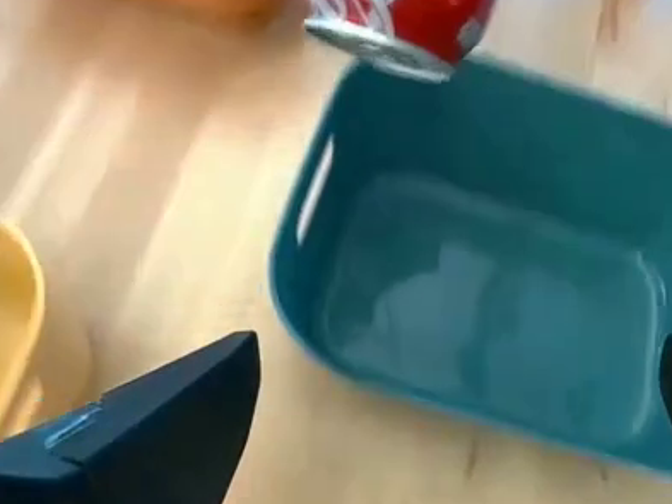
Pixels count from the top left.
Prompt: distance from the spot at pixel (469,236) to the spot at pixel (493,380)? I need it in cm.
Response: 10.2 cm

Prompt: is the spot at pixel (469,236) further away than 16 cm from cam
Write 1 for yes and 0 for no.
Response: 1

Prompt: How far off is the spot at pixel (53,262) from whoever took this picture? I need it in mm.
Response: 366 mm

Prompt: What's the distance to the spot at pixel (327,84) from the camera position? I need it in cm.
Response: 43.0 cm

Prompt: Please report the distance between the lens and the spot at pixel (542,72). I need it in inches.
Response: 17.7 in

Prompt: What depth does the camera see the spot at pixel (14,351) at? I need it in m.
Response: 0.341 m

